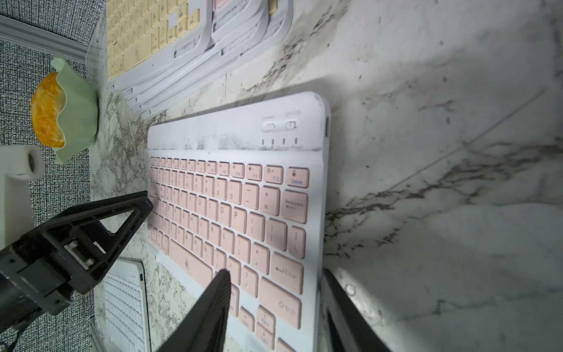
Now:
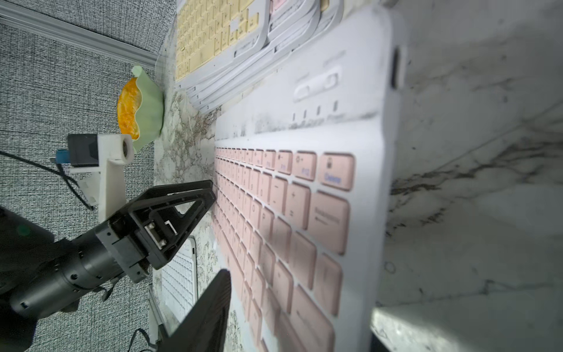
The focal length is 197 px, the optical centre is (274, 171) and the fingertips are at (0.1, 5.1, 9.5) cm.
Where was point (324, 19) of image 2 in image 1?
[273, 23]
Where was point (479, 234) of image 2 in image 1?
[431, 254]
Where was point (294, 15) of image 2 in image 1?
[239, 16]
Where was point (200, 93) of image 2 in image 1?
[139, 95]
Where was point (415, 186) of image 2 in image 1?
[371, 205]
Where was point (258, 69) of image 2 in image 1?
[205, 72]
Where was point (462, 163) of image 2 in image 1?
[412, 183]
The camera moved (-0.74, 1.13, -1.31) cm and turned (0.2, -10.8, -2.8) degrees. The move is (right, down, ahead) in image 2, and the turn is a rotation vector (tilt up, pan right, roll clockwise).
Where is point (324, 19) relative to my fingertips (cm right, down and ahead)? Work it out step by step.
Same point in image 1: (273, 23)
Lens distortion: small
With the camera's turn undone = (273, 23) rotated by (-0.2, 10.8, 2.8) degrees = (318, 22)
Parallax in x = 318 - 324 = -6 px, too small to triangulate
Estimated depth ≈ 13.1 cm
Right of the camera ≈ 3.4 cm
Down from the camera ≈ -9.4 cm
From the fingertips = (right, down, depth) - fingertips = (3.4, -9.4, 13.1) - (0.1, 5.1, 9.5) = (3.3, -14.5, 3.6) cm
Would closing now pinch that exact spot? no
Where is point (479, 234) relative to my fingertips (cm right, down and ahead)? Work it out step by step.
Same point in image 1: (431, 254)
Lens distortion: small
With the camera's turn undone = (431, 254) rotated by (-0.2, 10.8, 2.8) degrees = (498, 281)
Parallax in y = 281 - 234 = 47 px
Pixels from centre = 281 - 171 = 110 px
Depth = (focal length × move down - pixels from centre × move ahead) / parallax = (197 × 1.13 - 110 × (-1.31)) / 47 = (222.61 - (-144.1)) / 47 = 366.71 / 47 = 7.8 cm
Right of the camera = (x - centre x) × depth / focal length = (479 - 274) × 7.8 / 197 = 8.1 cm
Down from the camera = (y - centre y) × depth / focal length = (234 - 171) × 7.8 / 197 = 2.5 cm
From the fingertips = (right, down, depth) - fingertips = (8.1, 2.5, 7.8) - (0.1, 5.1, 9.5) = (8.0, -2.6, -1.7) cm
Would closing now pinch that exact spot? no
